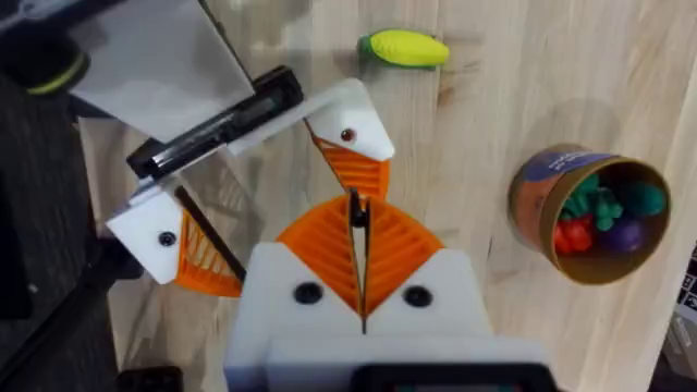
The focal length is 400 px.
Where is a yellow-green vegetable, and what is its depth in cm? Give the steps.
Position in the image: (405, 48)
Opposite edges: (359, 43), (448, 54)
Size in pixels = √((448 − 359)² + (54 − 43)²) = 90 px
Real size ≈ 9.2 cm
Distance from the camera = focal length × real size / size in pixels = 400 × 9.2 / 90 = 40.9 cm
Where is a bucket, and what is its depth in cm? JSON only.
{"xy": [589, 212], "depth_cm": 43.1}
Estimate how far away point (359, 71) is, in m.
0.41
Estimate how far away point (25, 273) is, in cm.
125.1
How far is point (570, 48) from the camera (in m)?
0.45
